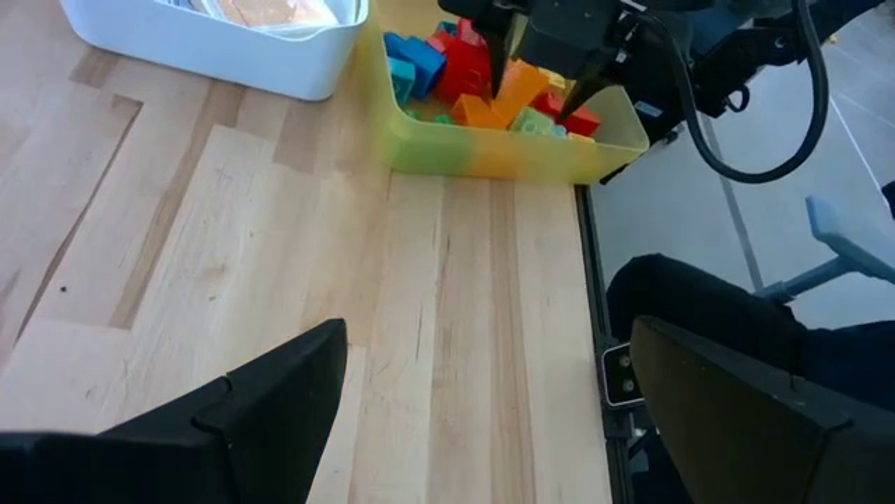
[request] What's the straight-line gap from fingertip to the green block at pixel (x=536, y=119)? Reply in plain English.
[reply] My estimate: 0.336 m.
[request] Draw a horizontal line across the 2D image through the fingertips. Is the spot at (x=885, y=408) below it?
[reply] Yes.
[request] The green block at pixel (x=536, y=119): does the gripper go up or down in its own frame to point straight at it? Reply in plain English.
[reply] Move the gripper up.
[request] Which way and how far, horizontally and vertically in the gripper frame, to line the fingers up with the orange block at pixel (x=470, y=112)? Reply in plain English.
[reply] Go 0.005 m right and 0.038 m up.
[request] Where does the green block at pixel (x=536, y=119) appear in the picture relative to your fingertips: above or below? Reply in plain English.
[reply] In the picture, the green block at pixel (x=536, y=119) is above the fingertips.
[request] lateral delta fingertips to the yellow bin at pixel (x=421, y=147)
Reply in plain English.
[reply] I'd say 0.034 m left.
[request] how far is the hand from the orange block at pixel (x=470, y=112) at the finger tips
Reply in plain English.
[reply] Roughly 0.316 m.
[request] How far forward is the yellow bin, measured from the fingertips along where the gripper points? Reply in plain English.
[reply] 0.253 m or so.
